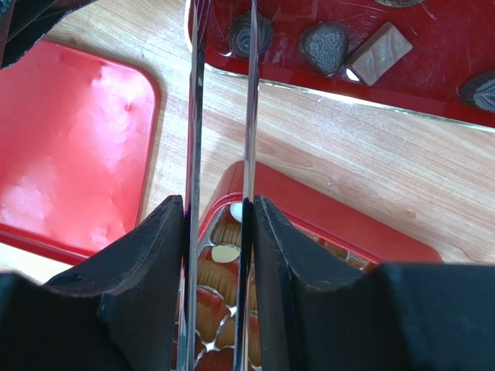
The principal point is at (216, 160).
### Give the dark heart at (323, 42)'s coordinates in the camera frame, in cm, with axes x right, y up, z backward.
(6.4, 7.0, -23.0)

